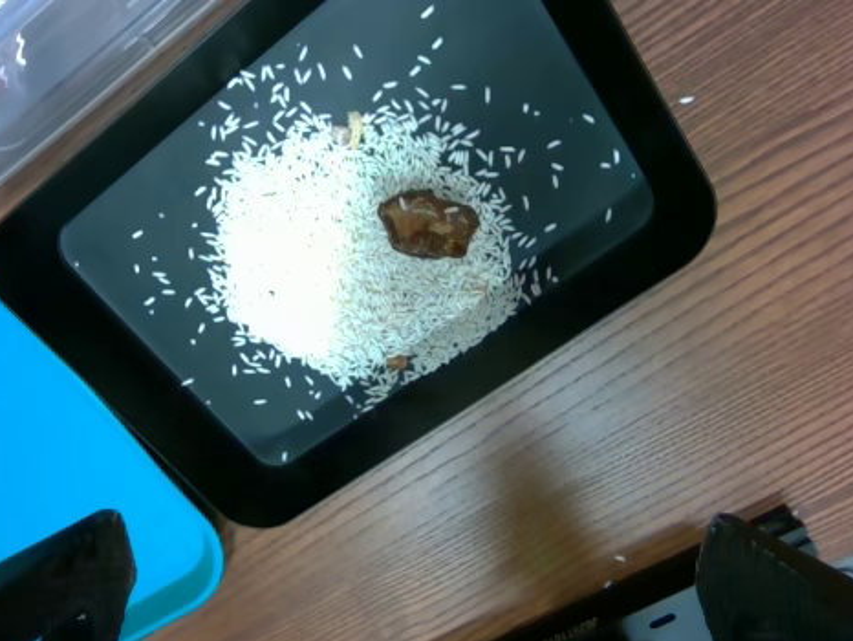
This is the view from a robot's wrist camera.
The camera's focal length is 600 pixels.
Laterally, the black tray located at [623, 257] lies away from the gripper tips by 10.0 centimeters to the right.
